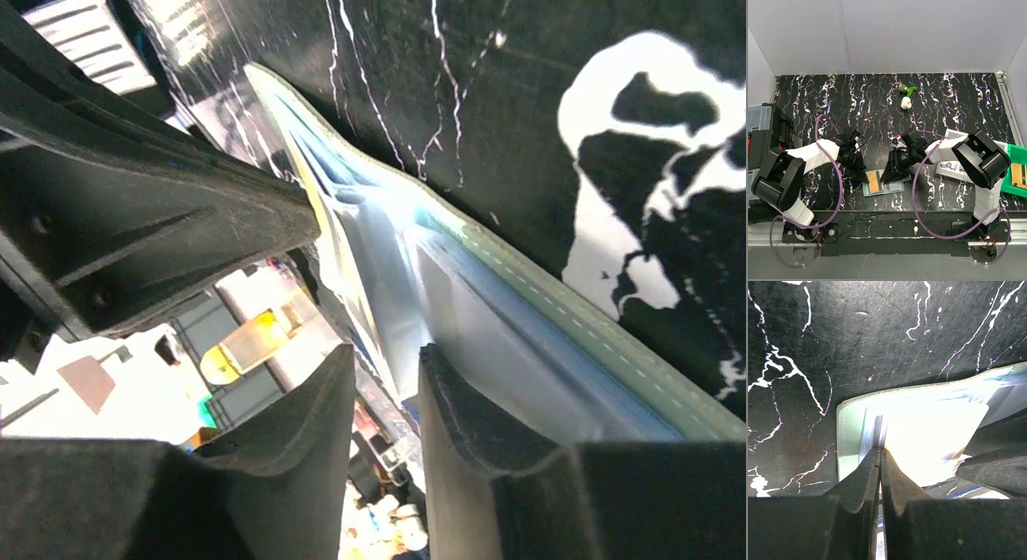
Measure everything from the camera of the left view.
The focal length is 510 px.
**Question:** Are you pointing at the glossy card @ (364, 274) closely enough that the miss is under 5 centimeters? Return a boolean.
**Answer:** true

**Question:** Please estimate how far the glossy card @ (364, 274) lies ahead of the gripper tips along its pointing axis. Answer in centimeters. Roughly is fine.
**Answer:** 1

